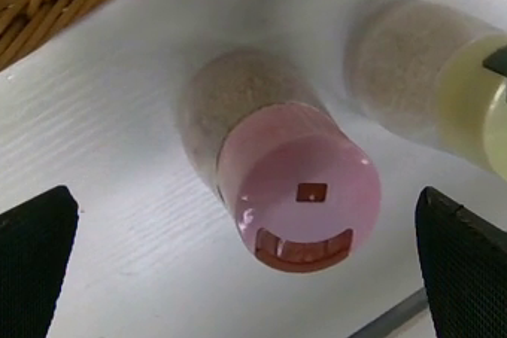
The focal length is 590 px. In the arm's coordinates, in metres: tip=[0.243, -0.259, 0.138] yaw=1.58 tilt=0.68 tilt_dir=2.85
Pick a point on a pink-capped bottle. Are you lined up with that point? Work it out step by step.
Pink-capped bottle: at (297, 186)
Where the gripper would land if it went straight down: (207, 133)
Gap right in the image ~ 0.021 m
Gap up in the image ~ -0.007 m
Image right, in the arm's axes = (cos(yaw), sin(yaw)) = (cos(1.58), sin(1.58)) = (-0.009, 1.000)
Image up, in the arm's axes = (-sin(yaw), cos(yaw)) = (-1.000, -0.009)
Move = gap right * image right + gap up * image up = 0.021 * (-0.009, 1.000) + (-0.007) * (-1.000, -0.009) = (0.007, 0.021) m
Target = tip + move = (0.243, -0.259) + (0.007, 0.021) = (0.250, -0.238) m
Distance to move = sqrt(0.007**2 + 0.021**2) = 0.022 m
Lined up (within 0.02 m)? 0.022 >= 0.02, so no
